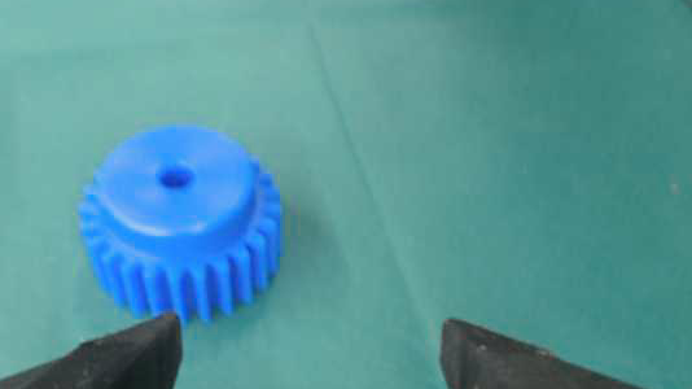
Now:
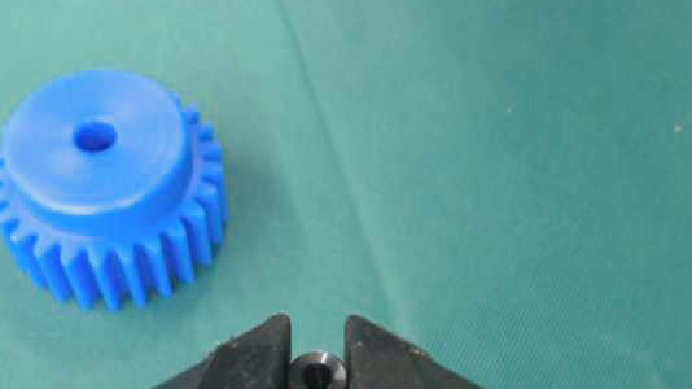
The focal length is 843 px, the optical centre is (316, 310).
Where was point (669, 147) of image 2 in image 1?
[667, 201]
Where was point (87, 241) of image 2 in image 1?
[165, 261]
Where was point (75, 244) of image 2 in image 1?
[155, 263]
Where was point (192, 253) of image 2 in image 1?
[251, 278]
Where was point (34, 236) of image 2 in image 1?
[121, 256]
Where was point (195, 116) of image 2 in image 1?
[257, 165]
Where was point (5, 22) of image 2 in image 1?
[94, 97]
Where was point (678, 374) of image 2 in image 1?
[679, 386]
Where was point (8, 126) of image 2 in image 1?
[103, 166]
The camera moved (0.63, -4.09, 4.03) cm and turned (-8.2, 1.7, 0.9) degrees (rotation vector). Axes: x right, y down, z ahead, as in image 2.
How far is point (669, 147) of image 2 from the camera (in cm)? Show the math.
Match in image 1: (667, 201)
Lens distortion: small
With the camera's turn undone = (667, 201) rotated by (8.2, -1.7, -0.9) degrees = (645, 72)
Parallax in y = 72 - 147 = -75 px
Pixels from centre = 72 - 310 = -238 px
Depth = (focal length · move down - pixels from centre · move ahead) / parallax = (843 · (-4.09) - (-238) · 4.03) / (-75) = (-3447.87 - (-959.14)) / (-75) = -2488.73 / (-75) = 33.2 cm
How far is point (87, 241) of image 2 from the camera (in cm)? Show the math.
Match in image 1: (165, 261)
Lens distortion: small
With the camera's turn undone = (165, 261) rotated by (8.2, -1.7, -0.9) degrees = (134, 140)
Parallax in y = 140 - 241 = -101 px
Pixels from centre = 140 - 310 = -170 px
Depth = (focal length · move down - pixels from centre · move ahead) / parallax = (843 · (-4.09) - (-170) · 4.03) / (-101) = (-3447.87 - (-685.1)) / (-101) = -2762.77 / (-101) = 27.4 cm
